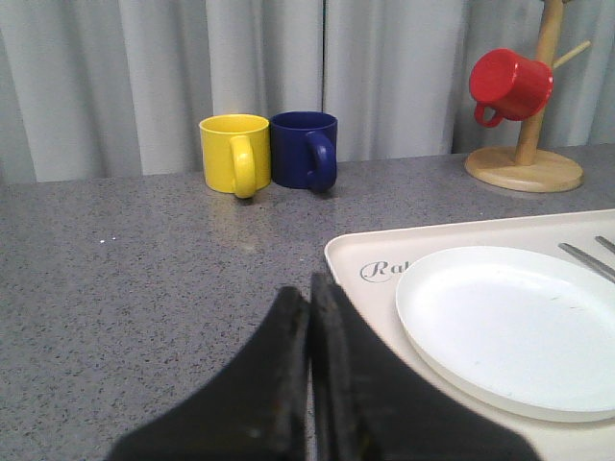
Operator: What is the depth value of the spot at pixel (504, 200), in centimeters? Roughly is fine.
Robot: 58 cm
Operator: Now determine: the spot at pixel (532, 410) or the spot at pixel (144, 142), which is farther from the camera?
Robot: The spot at pixel (144, 142)
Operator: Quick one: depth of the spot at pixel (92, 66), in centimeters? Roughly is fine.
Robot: 62 cm
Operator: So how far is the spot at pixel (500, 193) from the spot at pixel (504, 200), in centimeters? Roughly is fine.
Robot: 2 cm
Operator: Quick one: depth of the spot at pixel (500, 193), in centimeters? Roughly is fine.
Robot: 60 cm
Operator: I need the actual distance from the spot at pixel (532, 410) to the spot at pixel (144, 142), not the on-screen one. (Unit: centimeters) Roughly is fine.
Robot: 55 cm
